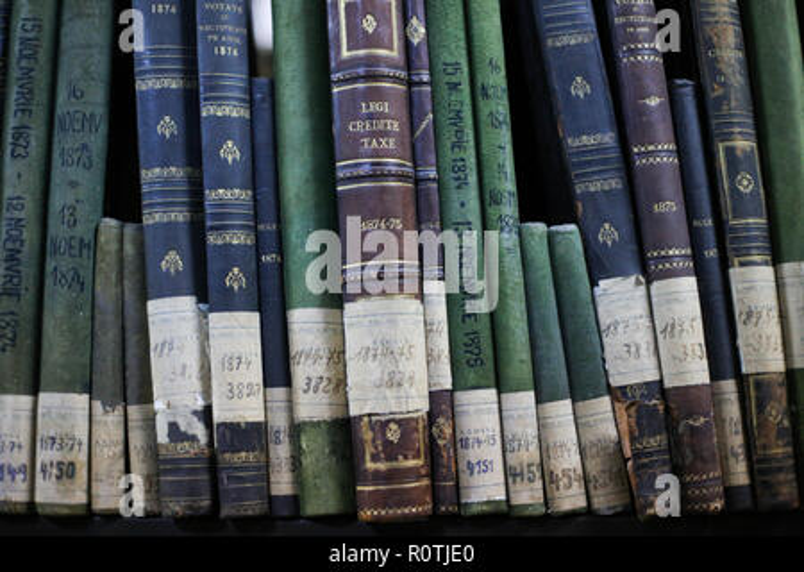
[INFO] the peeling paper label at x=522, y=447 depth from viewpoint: 1.136 m
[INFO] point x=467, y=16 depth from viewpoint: 1.196 m
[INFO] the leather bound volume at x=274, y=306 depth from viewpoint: 1.155 m
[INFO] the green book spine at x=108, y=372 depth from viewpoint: 1.157 m
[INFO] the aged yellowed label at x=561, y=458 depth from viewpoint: 1.145 m
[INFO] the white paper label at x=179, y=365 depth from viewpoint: 1.138 m
